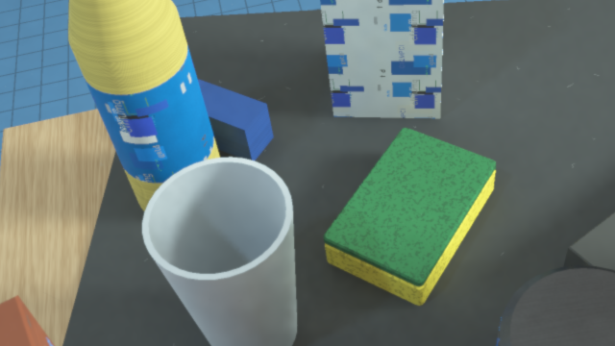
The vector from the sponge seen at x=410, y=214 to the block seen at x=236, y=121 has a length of 13 cm.
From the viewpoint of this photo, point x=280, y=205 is 39 cm away.
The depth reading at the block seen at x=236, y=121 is 52 cm.
